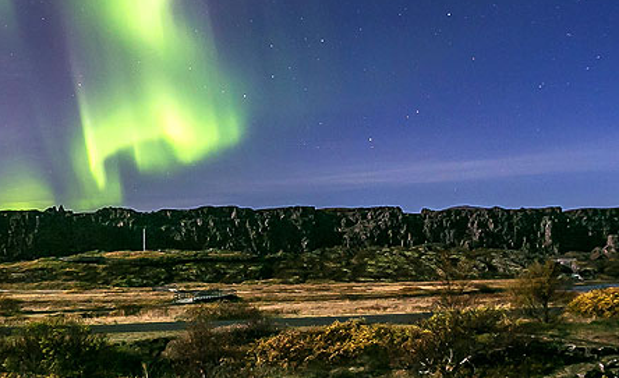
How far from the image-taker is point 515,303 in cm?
1664

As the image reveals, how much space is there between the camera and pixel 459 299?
53.7 ft

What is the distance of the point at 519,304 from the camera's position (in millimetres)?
16661

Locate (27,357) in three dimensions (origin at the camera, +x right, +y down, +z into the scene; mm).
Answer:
(-7166, 4216, 14071)

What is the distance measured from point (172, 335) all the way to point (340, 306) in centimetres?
705

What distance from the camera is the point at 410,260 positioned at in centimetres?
2374

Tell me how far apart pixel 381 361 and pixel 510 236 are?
9298 millimetres

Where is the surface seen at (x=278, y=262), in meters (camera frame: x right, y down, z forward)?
(-1.53, 3.13, 25.43)

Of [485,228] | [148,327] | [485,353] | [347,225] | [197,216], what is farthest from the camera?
[197,216]

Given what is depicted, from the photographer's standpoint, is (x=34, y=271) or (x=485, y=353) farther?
(x=34, y=271)

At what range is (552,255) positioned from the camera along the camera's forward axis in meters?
20.7

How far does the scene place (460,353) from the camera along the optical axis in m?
14.0

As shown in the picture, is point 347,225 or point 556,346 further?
point 347,225

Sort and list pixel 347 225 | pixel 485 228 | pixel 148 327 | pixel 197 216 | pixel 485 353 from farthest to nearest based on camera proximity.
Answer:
pixel 197 216
pixel 347 225
pixel 485 228
pixel 148 327
pixel 485 353

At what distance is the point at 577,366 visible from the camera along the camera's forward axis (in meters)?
14.0

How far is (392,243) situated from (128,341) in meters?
12.8

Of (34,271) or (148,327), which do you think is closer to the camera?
(148,327)

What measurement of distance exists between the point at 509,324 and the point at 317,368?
15.5 ft

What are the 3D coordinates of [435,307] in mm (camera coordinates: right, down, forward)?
(3266, 3107, 16305)

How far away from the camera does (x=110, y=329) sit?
17.7 m

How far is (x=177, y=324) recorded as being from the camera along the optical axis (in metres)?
18.5

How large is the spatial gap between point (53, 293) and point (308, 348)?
1023 centimetres

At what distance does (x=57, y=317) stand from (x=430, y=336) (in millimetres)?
9839
